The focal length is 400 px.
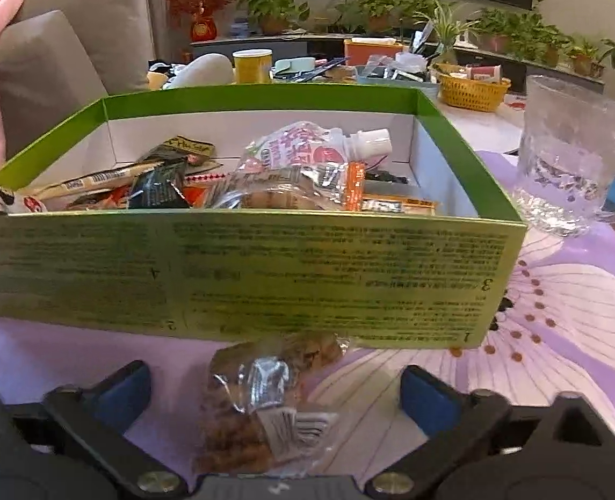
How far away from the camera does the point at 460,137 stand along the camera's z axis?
0.208 metres

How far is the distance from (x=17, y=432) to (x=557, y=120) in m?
0.299

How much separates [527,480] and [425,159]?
0.840ft

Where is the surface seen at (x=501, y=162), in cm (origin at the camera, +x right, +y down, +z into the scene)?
(18.9, -8.6, 35.0)

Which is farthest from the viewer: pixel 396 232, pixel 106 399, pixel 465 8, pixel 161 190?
pixel 465 8

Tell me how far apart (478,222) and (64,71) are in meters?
0.496

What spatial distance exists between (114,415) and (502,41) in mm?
2667

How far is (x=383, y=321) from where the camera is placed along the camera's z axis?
16.5 cm

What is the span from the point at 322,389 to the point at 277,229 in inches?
2.70

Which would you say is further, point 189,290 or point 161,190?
point 161,190

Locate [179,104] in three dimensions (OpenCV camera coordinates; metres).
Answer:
(-0.108, -0.126, 0.314)

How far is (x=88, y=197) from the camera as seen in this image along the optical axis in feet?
0.754

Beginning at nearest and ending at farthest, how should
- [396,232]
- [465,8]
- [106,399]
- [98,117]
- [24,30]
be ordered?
[106,399], [396,232], [98,117], [24,30], [465,8]

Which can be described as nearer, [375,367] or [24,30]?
[375,367]

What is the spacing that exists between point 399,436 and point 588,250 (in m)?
0.211

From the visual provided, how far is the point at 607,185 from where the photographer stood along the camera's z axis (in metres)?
0.224

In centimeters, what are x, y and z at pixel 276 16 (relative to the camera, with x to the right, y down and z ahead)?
(-15.2, -135.5, 203.4)

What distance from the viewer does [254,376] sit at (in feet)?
0.395

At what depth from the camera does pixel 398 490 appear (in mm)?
54

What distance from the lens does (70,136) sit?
26.7 centimetres

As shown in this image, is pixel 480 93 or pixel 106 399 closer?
pixel 106 399

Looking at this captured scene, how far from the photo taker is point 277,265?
14.9cm

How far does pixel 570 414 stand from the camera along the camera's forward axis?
0.072 m
